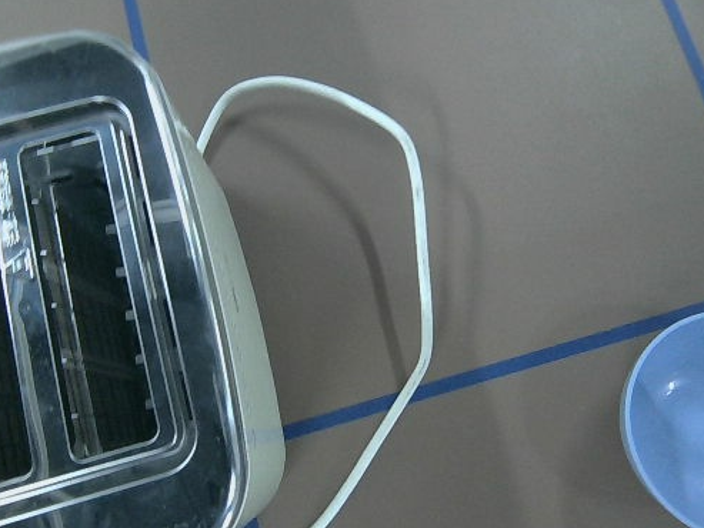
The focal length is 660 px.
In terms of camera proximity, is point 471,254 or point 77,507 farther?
point 471,254

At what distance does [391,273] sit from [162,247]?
215 millimetres

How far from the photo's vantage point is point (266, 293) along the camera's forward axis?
0.472 m

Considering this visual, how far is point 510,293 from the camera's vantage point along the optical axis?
0.470 metres

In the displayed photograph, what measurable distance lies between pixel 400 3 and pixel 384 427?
325 millimetres

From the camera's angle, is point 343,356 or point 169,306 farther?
point 343,356

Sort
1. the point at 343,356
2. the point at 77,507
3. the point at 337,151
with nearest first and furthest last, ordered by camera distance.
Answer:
the point at 77,507, the point at 343,356, the point at 337,151

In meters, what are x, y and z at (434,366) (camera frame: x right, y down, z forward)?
(0.057, 0.071, 0.458)

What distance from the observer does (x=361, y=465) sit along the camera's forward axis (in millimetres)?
440

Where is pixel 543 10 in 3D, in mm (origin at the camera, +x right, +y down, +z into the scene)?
(149, -197, 521)

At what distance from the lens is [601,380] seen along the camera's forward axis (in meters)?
0.454

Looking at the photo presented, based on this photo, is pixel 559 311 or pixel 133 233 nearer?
pixel 133 233

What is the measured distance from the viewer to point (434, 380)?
17.93 inches

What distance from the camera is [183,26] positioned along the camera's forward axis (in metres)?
0.523

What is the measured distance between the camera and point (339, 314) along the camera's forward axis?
1.533 feet

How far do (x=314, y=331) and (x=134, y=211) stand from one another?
7.76 inches

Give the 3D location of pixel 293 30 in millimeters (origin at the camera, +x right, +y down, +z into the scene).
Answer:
(-46, -182, 520)

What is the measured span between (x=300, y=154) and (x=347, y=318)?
0.129 metres

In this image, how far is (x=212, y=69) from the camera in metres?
0.514

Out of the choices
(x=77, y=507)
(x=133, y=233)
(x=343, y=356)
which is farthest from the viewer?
(x=343, y=356)

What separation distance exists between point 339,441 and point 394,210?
0.169 m

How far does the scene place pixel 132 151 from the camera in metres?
0.300

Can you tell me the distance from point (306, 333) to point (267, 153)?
138 millimetres
